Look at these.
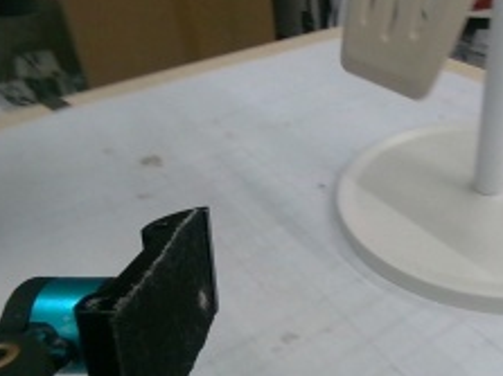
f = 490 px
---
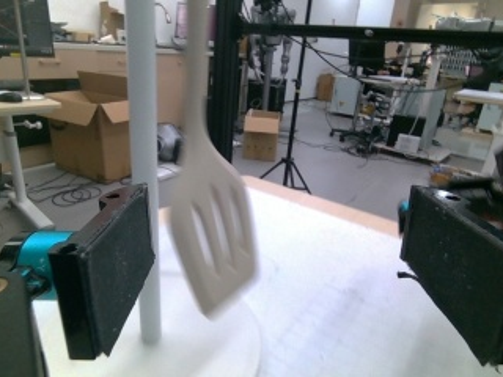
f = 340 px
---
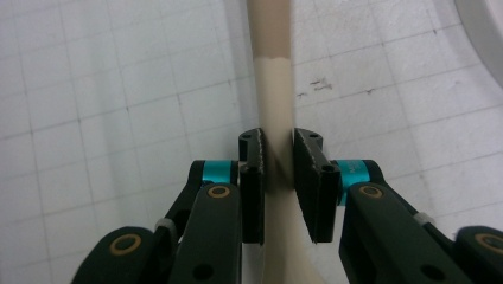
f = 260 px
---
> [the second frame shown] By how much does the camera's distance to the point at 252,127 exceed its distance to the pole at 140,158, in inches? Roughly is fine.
98
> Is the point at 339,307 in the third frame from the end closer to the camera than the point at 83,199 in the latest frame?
No.
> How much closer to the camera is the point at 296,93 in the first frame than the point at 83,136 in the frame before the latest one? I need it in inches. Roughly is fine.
61
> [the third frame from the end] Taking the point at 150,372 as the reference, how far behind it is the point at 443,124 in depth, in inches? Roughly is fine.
13
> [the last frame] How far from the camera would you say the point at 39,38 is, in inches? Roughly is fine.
5
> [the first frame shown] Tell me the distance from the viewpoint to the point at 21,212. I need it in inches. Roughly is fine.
16
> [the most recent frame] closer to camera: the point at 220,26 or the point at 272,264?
point at 272,264
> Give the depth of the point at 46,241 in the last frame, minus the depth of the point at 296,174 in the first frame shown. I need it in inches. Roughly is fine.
-11
